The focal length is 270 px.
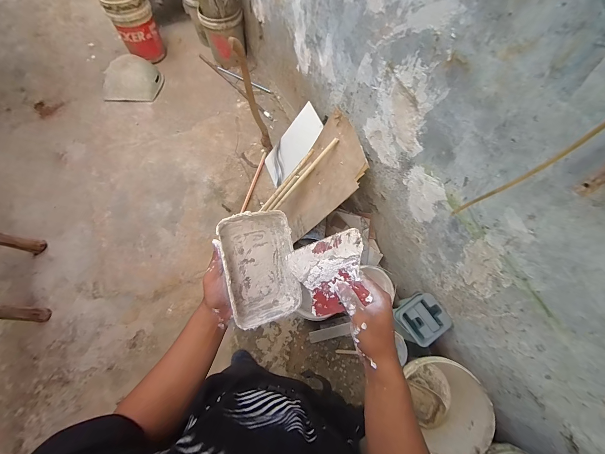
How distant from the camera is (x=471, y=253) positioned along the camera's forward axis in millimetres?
863

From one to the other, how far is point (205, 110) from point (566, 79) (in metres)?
2.19

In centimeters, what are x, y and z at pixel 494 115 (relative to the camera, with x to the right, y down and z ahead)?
(45.4, -26.4, 63.1)

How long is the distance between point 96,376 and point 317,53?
6.397 feet

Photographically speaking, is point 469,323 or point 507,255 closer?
point 507,255

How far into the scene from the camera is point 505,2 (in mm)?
526

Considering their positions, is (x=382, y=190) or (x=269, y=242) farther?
(x=382, y=190)

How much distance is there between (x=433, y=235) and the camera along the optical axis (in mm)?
1008

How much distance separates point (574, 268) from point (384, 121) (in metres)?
0.72

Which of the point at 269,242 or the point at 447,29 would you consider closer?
the point at 269,242

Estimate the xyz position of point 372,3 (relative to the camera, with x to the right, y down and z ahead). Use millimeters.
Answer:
(223, -708, 846)

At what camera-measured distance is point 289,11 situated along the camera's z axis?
141.2cm

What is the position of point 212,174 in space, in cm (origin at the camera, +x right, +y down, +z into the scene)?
(-64.2, -37.2, 188.9)

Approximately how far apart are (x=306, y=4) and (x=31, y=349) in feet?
7.22

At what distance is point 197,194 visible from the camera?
1.78 m

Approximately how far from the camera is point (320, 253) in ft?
1.30

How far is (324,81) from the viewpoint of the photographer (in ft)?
4.38

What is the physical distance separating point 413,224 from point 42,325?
77.21 inches

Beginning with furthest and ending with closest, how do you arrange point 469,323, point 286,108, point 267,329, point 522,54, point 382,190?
1. point 286,108
2. point 267,329
3. point 382,190
4. point 469,323
5. point 522,54

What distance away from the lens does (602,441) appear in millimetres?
705

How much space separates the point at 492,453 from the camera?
915mm

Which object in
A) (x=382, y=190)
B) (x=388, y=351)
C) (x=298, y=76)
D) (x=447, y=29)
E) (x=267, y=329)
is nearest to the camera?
(x=388, y=351)

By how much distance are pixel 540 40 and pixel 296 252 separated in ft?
1.97
